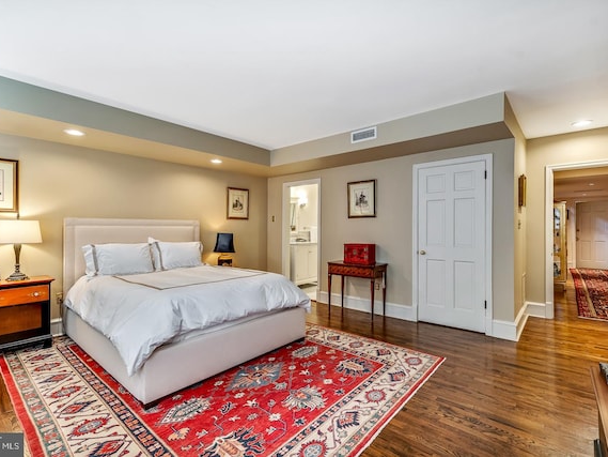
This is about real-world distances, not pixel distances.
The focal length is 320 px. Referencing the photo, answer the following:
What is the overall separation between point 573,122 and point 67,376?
230 inches

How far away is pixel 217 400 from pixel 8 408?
1396mm

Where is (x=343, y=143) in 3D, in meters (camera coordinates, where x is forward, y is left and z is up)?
(4.16, -0.51, 1.10)

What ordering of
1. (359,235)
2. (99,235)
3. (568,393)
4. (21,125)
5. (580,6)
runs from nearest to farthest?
1. (580,6)
2. (568,393)
3. (21,125)
4. (99,235)
5. (359,235)

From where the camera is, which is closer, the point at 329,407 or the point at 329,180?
the point at 329,407

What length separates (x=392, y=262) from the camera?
14.9 feet

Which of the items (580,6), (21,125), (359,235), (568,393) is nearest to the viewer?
(580,6)

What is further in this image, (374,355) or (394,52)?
(374,355)

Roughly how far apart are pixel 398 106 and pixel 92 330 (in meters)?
3.66

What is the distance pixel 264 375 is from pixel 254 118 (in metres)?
2.69

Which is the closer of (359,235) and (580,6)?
(580,6)

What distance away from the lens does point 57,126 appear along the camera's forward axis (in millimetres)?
2988

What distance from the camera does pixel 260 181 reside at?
5.87m

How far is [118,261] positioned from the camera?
3460 mm

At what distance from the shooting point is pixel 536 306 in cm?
456

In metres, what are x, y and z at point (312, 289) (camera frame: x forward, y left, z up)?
(6.35, -0.16, -1.22)

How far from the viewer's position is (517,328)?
374 centimetres

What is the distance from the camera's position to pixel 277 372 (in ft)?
8.76

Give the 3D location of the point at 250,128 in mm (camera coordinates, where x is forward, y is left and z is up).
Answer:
(4003, 685, 1266)

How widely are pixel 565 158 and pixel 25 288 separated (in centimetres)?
649

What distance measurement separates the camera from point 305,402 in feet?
7.30

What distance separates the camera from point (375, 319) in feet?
14.3

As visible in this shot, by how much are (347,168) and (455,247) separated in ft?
6.28
